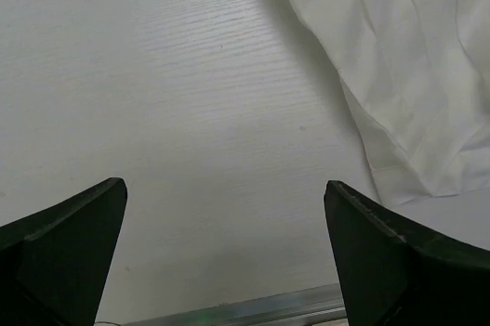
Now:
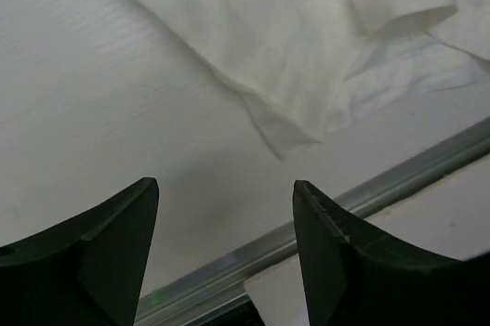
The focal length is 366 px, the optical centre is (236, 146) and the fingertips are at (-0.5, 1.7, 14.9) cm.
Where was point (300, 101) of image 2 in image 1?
[421, 153]
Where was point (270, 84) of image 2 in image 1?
[398, 128]
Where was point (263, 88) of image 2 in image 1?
[392, 129]
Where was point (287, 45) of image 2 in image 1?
[417, 103]
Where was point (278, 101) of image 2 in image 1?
[403, 145]
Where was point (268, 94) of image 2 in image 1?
[395, 135]
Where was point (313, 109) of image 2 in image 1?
[431, 164]
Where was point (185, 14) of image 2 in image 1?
[344, 48]
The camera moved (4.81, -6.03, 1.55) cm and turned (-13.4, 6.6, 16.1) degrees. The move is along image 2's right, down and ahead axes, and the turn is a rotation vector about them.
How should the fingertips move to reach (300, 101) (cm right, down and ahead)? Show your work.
In image 1: (421, 153)
Lens distortion: small
With the camera's turn undone = (421, 153) rotated by (13.4, -6.6, -16.1) degrees = (360, 23)
Parallax in y = 23 - 101 = -78 px
Pixels from centre = 23 - 146 = -123 px
Depth = (focal length * move down - pixels from centre * move ahead) / parallax = (366 * (-6.03) - (-123) * 1.55) / (-78) = (-2206.98 - (-190.65)) / (-78) = -2016.33 / (-78) = 25.9 cm
Right of the camera = (x - centre x) * depth / focal length = (300 - 236) * 25.9 / 366 = 4.5 cm
Down from the camera = (y - centre y) * depth / focal length = (101 - 146) * 25.9 / 366 = -3.2 cm
From the fingertips = (right, down, depth) - fingertips = (4.5, -3.2, 25.9) - (-0.5, 1.7, 14.9) = (5.0, -4.9, 11.0) cm
Between the fingers? no
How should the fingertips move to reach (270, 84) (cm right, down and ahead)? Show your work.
In image 1: (398, 128)
Lens distortion: small
With the camera's turn undone = (398, 128) rotated by (13.4, -6.6, -16.1) degrees = (334, 3)
Parallax in y = 3 - 84 = -81 px
Pixels from centre = 3 - 146 = -143 px
Depth = (focal length * move down - pixels from centre * move ahead) / parallax = (366 * (-6.03) - (-143) * 1.55) / (-81) = (-2206.98 - (-221.65)) / (-81) = -1985.33 / (-81) = 24.5 cm
Right of the camera = (x - centre x) * depth / focal length = (270 - 236) * 24.5 / 366 = 2.3 cm
Down from the camera = (y - centre y) * depth / focal length = (84 - 146) * 24.5 / 366 = -4.2 cm
From the fingertips = (right, down, depth) - fingertips = (2.3, -4.2, 24.5) - (-0.5, 1.7, 14.9) = (2.8, -5.9, 9.6) cm
Between the fingers? no
